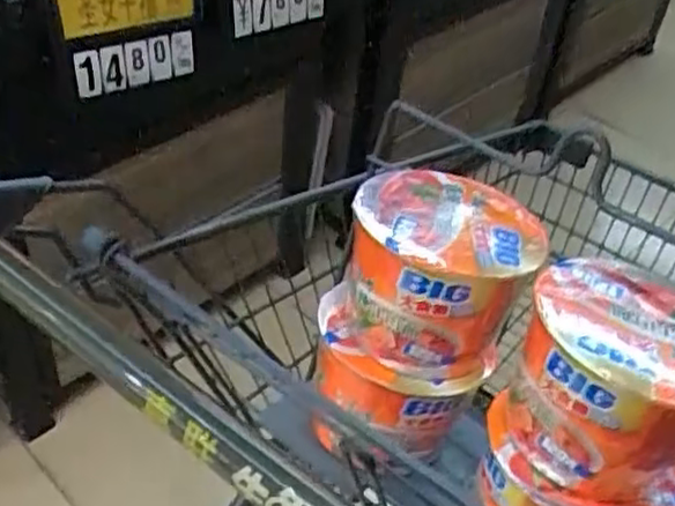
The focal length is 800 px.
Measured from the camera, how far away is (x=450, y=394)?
0.608 m

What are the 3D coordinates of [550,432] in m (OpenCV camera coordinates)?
(0.141, 0.119, 0.534)

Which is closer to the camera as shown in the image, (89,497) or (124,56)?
(124,56)

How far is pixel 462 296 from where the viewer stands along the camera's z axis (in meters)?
0.551

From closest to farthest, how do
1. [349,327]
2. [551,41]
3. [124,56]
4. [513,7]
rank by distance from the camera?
[349,327]
[124,56]
[513,7]
[551,41]

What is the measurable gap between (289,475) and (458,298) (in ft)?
0.780

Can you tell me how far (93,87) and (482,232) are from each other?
0.628 meters

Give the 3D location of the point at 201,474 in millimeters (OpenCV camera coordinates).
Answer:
(-248, 405, 1457)

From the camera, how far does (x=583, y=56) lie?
237.2 centimetres

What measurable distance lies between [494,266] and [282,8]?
0.786m

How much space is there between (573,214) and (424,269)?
630 mm

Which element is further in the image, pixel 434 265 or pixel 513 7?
pixel 513 7

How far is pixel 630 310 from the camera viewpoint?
0.550 meters

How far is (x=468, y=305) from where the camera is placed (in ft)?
1.830

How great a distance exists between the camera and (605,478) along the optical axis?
0.531 meters

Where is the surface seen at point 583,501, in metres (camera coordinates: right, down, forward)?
(0.166, 0.168, 0.547)

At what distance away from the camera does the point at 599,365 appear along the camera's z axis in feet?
1.609

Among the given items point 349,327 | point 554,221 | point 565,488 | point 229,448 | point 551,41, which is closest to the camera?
point 229,448

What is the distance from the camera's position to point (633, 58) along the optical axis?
2.659 metres

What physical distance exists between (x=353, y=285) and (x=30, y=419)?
3.297 feet

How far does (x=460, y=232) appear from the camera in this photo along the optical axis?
0.582 m

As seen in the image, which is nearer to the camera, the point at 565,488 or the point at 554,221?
the point at 565,488

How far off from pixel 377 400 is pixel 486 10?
52.04 inches
